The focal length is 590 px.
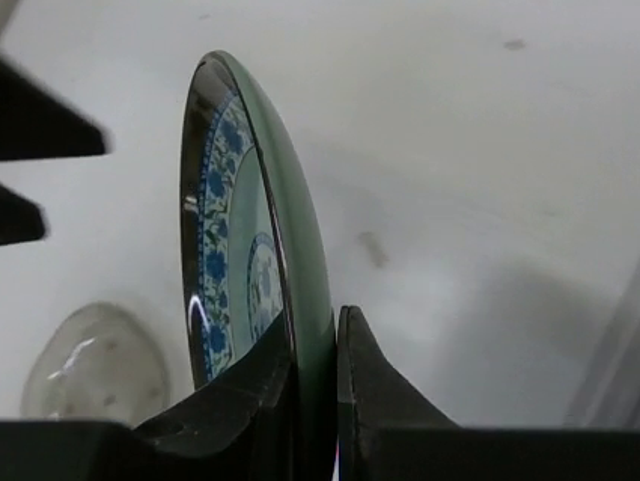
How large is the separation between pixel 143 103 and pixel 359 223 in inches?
10.16

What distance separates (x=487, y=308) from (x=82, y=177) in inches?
15.58

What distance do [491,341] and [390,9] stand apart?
26.0 centimetres

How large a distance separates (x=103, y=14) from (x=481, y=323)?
1.625 feet

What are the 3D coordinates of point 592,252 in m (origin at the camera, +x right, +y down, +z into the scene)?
(0.159, 0.007, 0.337)

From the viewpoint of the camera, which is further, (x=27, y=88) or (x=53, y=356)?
(x=53, y=356)

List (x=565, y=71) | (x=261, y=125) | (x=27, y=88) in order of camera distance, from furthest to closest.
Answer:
(x=565, y=71) > (x=27, y=88) > (x=261, y=125)

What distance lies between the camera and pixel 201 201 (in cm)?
22.3

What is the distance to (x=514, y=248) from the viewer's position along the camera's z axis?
1.181ft

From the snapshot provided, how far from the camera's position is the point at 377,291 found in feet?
1.293

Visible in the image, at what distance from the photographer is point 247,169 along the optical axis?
18.5 centimetres

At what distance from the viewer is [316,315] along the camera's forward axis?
11.4 cm

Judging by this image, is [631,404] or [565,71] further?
[565,71]

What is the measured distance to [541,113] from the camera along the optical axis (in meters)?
0.373

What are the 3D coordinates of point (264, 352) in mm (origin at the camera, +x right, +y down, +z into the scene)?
(-10, 20, 109)

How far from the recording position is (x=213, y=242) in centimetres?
22.3

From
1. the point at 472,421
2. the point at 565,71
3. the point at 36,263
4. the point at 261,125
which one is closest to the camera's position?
the point at 261,125

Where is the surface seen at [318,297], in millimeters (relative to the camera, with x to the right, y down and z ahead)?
(0, 11, 116)

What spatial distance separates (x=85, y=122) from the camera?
29.7cm

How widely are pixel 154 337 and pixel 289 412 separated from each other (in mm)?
401

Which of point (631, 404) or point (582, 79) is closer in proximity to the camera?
point (631, 404)

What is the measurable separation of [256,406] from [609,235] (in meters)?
0.309

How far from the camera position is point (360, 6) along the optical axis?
461mm
